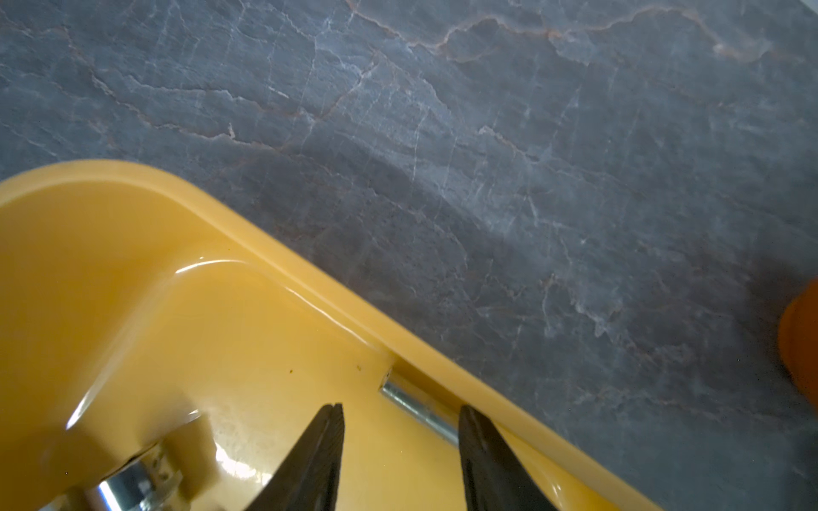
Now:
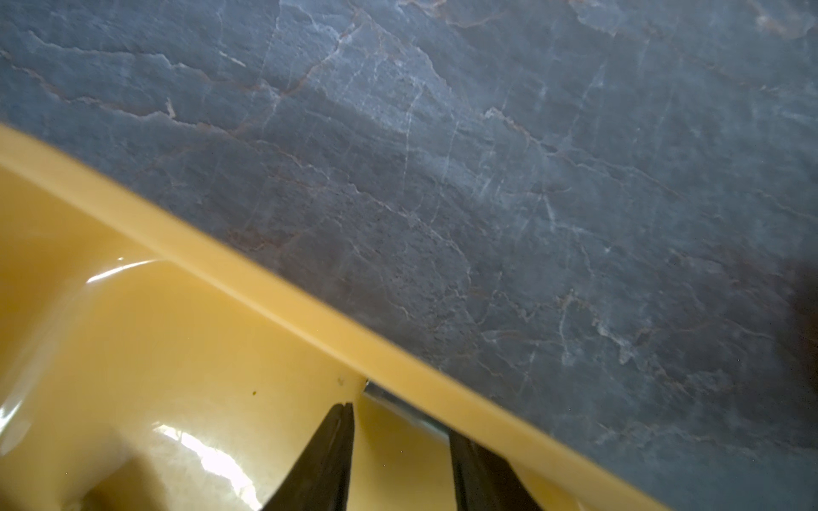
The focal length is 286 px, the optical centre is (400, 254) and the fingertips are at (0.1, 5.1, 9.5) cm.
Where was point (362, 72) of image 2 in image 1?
[379, 100]
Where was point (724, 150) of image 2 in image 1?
[686, 158]
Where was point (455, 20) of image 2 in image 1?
[454, 57]
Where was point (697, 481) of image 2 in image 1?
[665, 439]
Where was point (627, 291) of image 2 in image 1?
[600, 276]
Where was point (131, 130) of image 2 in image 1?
[202, 148]
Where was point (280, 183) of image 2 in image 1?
[315, 188]
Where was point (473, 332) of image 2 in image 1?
[469, 308]
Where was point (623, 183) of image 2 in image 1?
[597, 186]
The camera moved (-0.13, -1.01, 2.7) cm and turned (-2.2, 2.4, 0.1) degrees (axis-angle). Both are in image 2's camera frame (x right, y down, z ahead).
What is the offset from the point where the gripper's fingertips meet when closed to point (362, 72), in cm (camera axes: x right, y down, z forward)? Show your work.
Same point in image 1: (379, 100)
Lens distortion: small
Without the rotation = (379, 100) rotated by (2.2, -2.4, -0.1) degrees = (366, 85)
Shift in y = 85 - 72 = 13 px
Pixels from centre = 85 - 254 = -169 px
Depth = (focal length * move down - pixels from centre * move ahead) / shift = (286 * (-1.01) - (-169) * 2.7) / 13 = (-288.86 - (-456.3)) / 13 = 167.44 / 13 = 12.9 cm
Right of the camera: about -1.7 cm
Down from the camera: about -7.7 cm
Offset = (right, down, depth) - fingertips = (-1.7, -7.7, 12.9) - (0.1, 5.1, 9.5) = (-1.8, -12.8, 3.4) cm
Is that point where the fingertips would close? no
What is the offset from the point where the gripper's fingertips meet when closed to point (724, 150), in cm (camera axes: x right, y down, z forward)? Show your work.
Same point in image 1: (686, 158)
Lens distortion: small
Without the rotation = (686, 158) rotated by (2.2, -2.4, -0.1) degrees = (666, 149)
Shift in x = 666 - 724 = -58 px
Pixels from centre = 666 - 400 = 266 px
Depth = (focal length * move right - pixels from centre * move ahead) / shift = (286 * (-0.13) - 266 * 2.7) / (-58) = (-37.18 - 718.2) / (-58) = -755.38 / (-58) = 13.0 cm
Right of the camera: about 14.8 cm
Down from the camera: about -4.4 cm
Offset = (right, down, depth) - fingertips = (14.8, -4.4, 13.0) - (0.1, 5.1, 9.5) = (14.7, -9.5, 3.5) cm
Is that point where the fingertips would close? no
